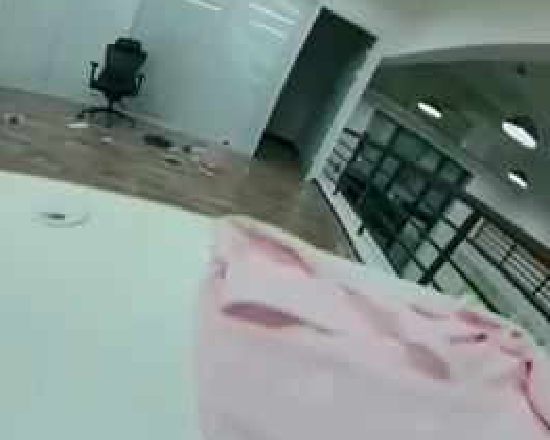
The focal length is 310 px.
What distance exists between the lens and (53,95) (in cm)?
438.2

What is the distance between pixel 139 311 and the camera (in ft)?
0.708

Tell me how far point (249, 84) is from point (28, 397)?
5.089m

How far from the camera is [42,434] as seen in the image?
0.110 meters

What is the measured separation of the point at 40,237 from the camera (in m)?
0.250

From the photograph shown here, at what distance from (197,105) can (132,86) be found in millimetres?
1010

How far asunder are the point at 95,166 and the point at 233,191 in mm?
1234

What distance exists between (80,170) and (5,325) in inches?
99.72

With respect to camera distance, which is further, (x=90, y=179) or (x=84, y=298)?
(x=90, y=179)

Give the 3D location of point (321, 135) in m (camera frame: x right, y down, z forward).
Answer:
(0.725, -1.394, 5.355)

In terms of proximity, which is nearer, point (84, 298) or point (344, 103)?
point (84, 298)

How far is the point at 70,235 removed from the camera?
10.63 inches

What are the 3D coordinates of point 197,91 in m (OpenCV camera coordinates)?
(-1.093, -1.876, 4.712)

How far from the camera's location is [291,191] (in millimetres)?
4100

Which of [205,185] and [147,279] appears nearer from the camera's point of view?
[147,279]

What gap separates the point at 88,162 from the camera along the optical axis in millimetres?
2515

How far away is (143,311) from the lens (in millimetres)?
218

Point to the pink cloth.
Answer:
(344, 397)
